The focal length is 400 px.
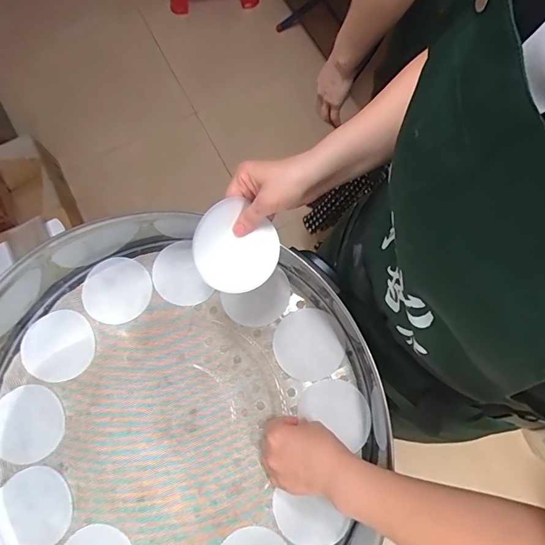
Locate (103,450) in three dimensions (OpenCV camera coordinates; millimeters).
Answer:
(-217, 228, 508)

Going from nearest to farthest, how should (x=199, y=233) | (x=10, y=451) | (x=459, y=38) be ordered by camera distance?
(x=459, y=38) < (x=199, y=233) < (x=10, y=451)

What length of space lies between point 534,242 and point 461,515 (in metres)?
0.239

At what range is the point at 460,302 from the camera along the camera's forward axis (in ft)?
0.781

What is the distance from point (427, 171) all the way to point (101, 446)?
500 millimetres

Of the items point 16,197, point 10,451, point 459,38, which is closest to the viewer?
point 459,38

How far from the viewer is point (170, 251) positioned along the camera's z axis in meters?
0.581

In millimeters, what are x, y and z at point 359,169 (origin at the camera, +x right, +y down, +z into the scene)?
(96, -113, 435)

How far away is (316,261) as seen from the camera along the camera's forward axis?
53.1cm

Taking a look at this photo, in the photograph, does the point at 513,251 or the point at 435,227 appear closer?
the point at 513,251

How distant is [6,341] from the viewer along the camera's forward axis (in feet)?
1.783

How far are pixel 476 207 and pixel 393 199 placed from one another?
83 mm

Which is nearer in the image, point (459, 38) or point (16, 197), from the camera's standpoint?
point (459, 38)

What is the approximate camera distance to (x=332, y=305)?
0.535 m

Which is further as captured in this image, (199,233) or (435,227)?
(199,233)

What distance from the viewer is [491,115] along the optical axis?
0.688 ft

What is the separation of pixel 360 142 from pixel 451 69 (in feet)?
0.558

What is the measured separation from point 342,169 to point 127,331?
1.177 ft

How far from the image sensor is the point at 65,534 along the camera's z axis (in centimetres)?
47.7

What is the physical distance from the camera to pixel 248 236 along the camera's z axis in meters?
0.453

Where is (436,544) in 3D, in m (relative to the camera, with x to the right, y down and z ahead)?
(0.130, 0.215, 0.313)

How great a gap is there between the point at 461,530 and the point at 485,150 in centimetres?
28.2

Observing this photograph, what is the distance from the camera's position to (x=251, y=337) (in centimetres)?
54.8
